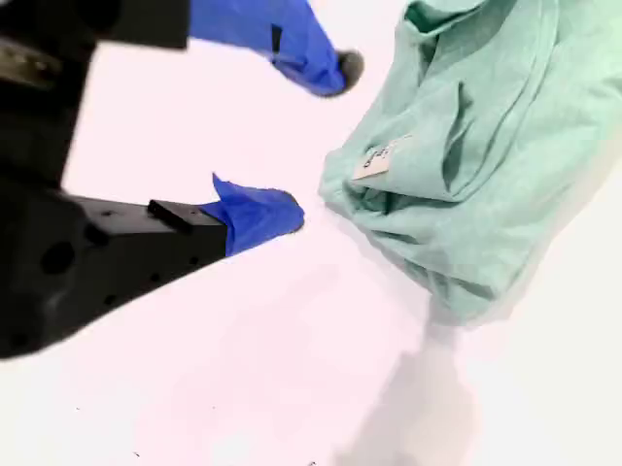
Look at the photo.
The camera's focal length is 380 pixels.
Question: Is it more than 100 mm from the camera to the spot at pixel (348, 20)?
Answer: Yes.

